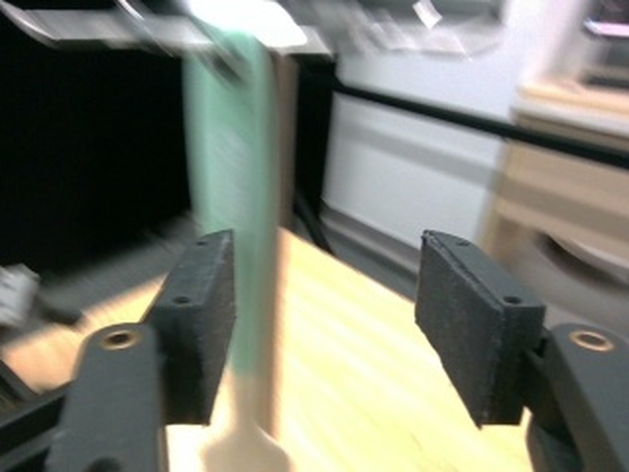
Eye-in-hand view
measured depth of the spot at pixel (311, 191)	1.73 m
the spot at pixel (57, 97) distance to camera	1.27 m
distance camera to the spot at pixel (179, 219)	1.82 m
